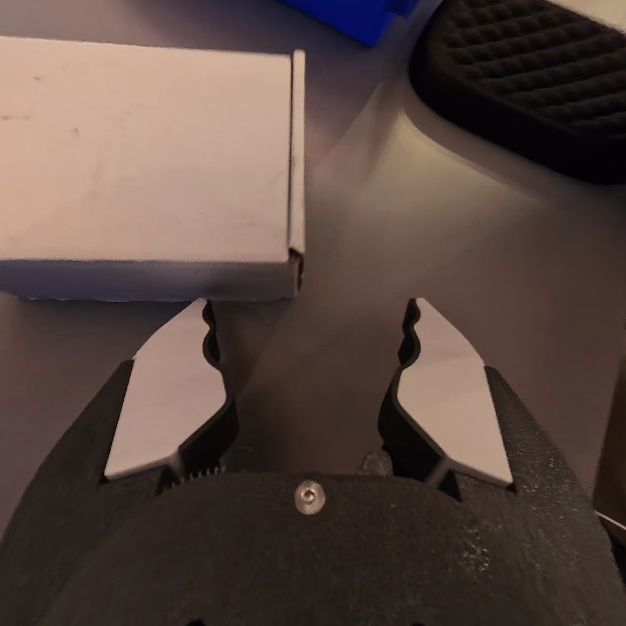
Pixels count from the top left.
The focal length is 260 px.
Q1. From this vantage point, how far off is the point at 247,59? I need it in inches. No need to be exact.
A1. 5

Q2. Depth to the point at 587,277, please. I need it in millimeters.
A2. 169

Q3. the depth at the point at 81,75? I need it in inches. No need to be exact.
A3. 5

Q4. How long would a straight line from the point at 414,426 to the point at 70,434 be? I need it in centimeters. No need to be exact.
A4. 8

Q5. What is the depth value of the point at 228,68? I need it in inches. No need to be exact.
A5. 5

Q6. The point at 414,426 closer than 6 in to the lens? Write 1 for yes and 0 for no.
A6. 1

